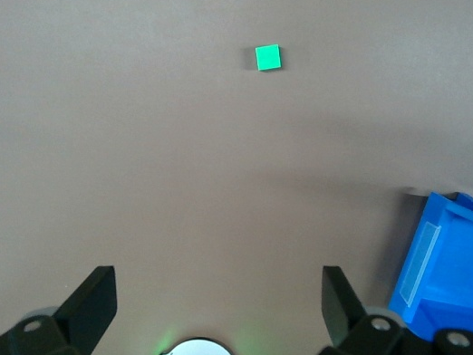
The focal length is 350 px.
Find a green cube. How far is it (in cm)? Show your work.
Position in the image: (268, 58)
Endpoints: (266, 45), (270, 69)
Apparent size = sqrt((270 - 266)^2 + (69 - 45)^2) = 24 px
Actual size: about 3.7 cm
Depth = focal length * actual size / apparent size = 350 * 3.7 / 24 = 54.0 cm
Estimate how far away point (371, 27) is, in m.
0.561
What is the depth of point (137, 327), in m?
0.713
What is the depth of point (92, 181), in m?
0.644
